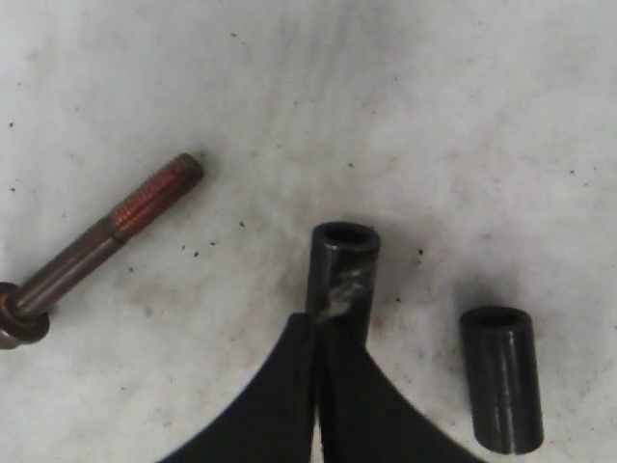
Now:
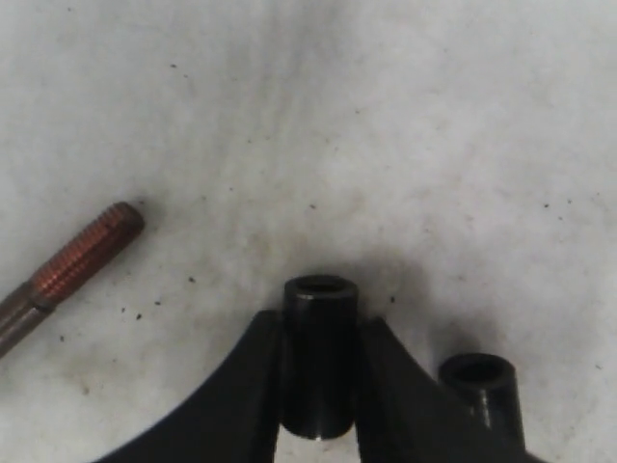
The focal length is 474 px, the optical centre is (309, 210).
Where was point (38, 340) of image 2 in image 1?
[111, 270]
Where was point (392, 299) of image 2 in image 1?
[421, 252]
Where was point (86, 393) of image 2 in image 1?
[149, 315]
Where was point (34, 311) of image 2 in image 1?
[111, 240]
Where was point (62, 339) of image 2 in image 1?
[131, 269]
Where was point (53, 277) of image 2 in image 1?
[127, 213]
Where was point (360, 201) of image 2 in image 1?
[394, 161]
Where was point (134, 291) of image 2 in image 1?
[192, 233]
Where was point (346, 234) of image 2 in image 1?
[380, 191]
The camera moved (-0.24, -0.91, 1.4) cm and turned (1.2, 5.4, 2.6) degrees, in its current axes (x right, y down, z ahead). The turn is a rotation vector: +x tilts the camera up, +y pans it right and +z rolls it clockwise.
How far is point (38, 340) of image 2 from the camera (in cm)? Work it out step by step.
In image 1: (111, 270)
Lens distortion: small
Corrected for the turn = (111, 270) rotated by (-1.2, -5.4, -2.6) degrees = (59, 294)
Parallax in y = 294 − 340 = -46 px
Pixels from centre = 294 − 210 = 84 px
Depth = (focal length × move down − pixels from centre × move ahead) ÷ parallax = (474 × (-0.91) − 84 × 1.4) ÷ (-46) = (-431.34 − 117.6) ÷ (-46) = -548.94 ÷ (-46) = 11.9 cm
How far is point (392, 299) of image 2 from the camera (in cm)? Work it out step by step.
In image 1: (421, 252)
Lens distortion: small
Corrected for the turn = (421, 252) rotated by (-1.2, -5.4, -2.6) degrees = (377, 257)
Parallax in y = 257 − 299 = -42 px
Pixels from centre = 257 − 210 = 47 px
Depth = (focal length × move down − pixels from centre × move ahead) ÷ parallax = (474 × (-0.91) − 47 × 1.4) ÷ (-42) = (-431.34 − 65.8) ÷ (-42) = -497.14 ÷ (-42) = 11.8 cm
